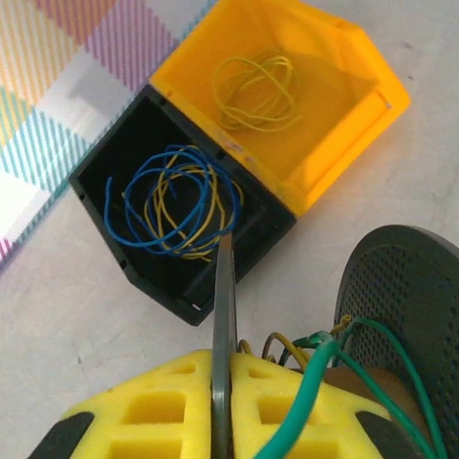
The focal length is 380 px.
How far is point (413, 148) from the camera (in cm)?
29.0
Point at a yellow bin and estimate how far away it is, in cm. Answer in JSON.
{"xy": [351, 95], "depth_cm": 31.7}
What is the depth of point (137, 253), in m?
0.313
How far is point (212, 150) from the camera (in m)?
0.282
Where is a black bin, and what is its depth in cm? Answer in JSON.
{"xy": [181, 284], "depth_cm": 33.0}
